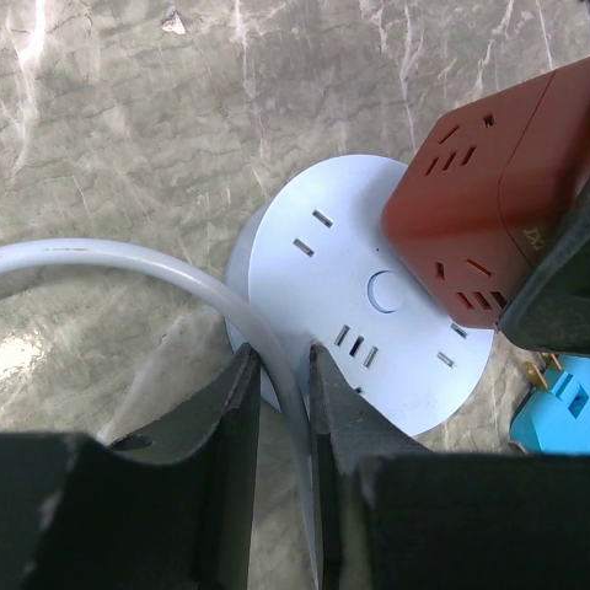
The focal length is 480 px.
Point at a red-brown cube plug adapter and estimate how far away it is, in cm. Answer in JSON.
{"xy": [486, 191], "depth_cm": 11.5}
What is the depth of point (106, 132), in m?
0.164
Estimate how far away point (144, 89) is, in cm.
17.2
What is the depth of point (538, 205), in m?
0.104
